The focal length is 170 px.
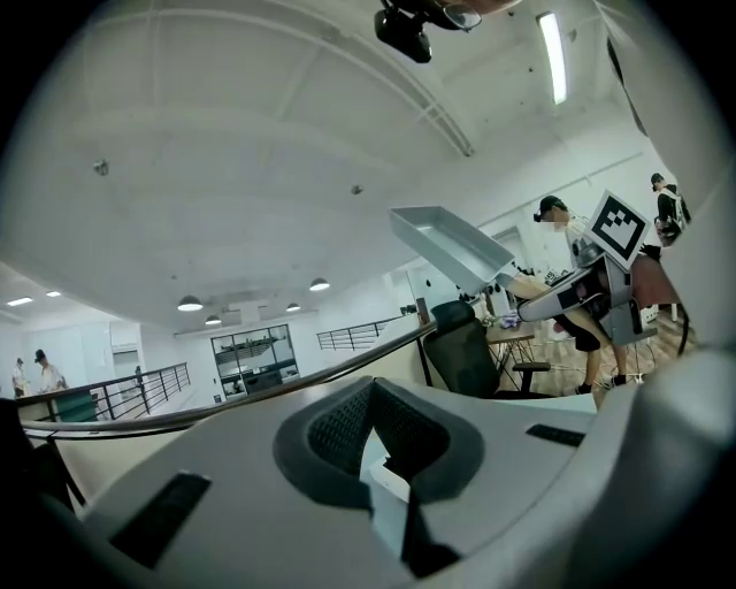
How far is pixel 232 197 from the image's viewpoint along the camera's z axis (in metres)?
2.281

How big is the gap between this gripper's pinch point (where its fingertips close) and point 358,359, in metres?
0.728

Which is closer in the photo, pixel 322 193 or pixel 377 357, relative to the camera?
pixel 377 357

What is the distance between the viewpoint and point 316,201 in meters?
3.188

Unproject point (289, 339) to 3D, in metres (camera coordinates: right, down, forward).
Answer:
(-3.387, 1.984, 6.725)

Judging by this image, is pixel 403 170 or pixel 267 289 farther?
pixel 267 289

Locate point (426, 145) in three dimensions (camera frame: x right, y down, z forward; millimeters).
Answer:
(935, -2484, 2346)

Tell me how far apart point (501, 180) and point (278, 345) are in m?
8.357

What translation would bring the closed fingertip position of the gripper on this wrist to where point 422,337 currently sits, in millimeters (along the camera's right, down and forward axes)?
(325, 237, 958)

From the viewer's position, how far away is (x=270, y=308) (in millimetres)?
6221

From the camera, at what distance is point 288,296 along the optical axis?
21.601 ft

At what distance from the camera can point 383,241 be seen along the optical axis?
4.173m

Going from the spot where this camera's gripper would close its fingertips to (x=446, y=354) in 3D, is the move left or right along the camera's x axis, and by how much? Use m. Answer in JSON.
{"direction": "right", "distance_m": 0.433}

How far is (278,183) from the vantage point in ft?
7.988

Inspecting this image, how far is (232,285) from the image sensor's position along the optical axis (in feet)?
16.626

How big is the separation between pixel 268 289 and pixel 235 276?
1560mm

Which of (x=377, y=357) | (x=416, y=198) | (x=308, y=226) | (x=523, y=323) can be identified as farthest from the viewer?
(x=308, y=226)

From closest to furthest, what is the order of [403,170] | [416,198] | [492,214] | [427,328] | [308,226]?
[427,328], [492,214], [403,170], [416,198], [308,226]

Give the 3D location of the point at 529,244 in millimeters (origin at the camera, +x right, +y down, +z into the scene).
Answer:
(4090, -1237, 3471)

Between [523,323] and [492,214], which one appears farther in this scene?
[492,214]

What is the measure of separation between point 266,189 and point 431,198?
3.054 metres

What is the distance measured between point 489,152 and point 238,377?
9.796 m

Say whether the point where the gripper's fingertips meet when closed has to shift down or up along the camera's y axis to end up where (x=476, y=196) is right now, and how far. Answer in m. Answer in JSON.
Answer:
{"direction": "up", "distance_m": 1.710}

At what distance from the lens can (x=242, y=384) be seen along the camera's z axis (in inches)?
215.64

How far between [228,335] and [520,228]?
10119 millimetres

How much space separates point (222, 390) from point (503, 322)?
864.6 cm

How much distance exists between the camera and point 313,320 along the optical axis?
7071mm
